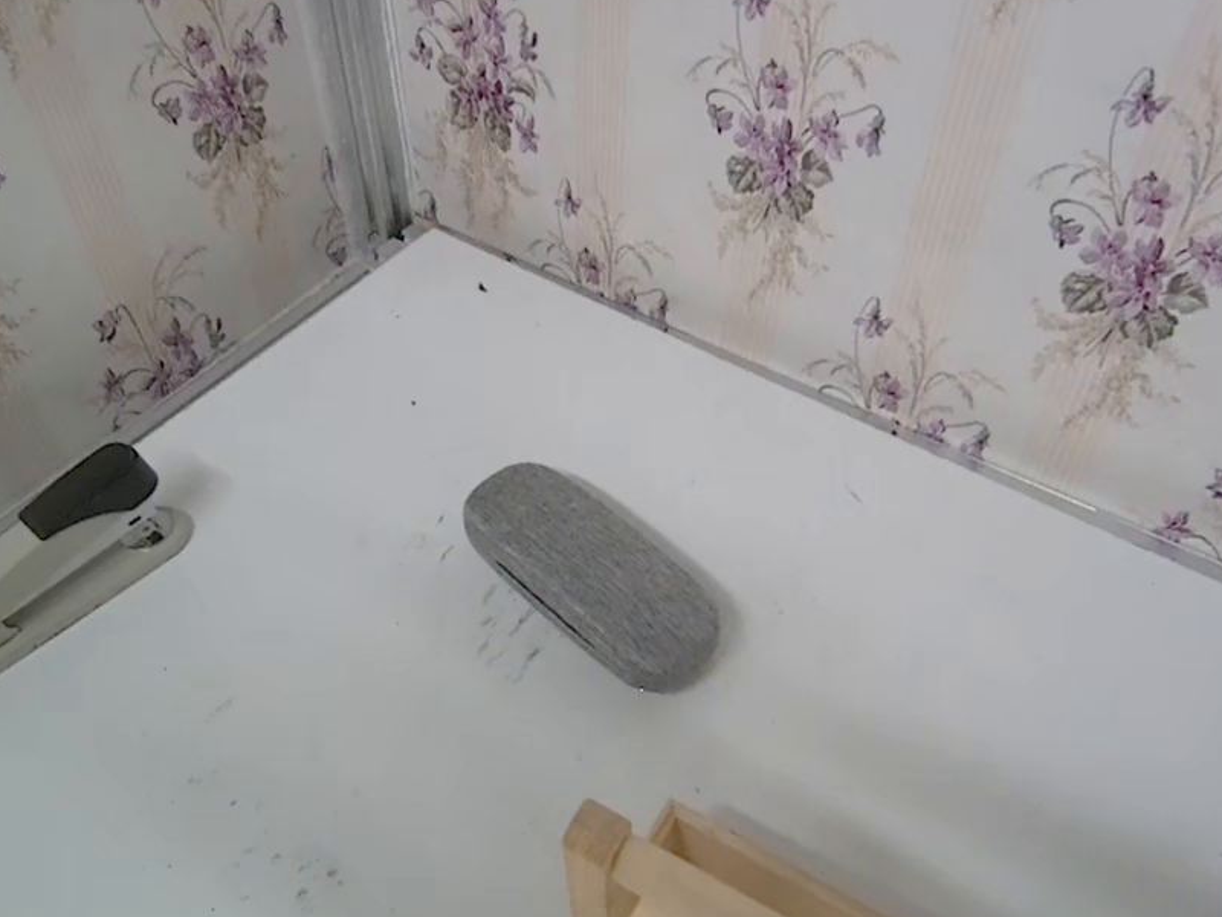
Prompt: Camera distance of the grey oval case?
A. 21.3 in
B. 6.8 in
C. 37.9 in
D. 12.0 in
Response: A

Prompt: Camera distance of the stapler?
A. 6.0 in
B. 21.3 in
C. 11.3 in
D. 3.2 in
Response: B

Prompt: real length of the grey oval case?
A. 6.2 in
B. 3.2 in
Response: A

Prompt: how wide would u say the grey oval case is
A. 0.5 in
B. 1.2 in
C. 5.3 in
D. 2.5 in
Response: D

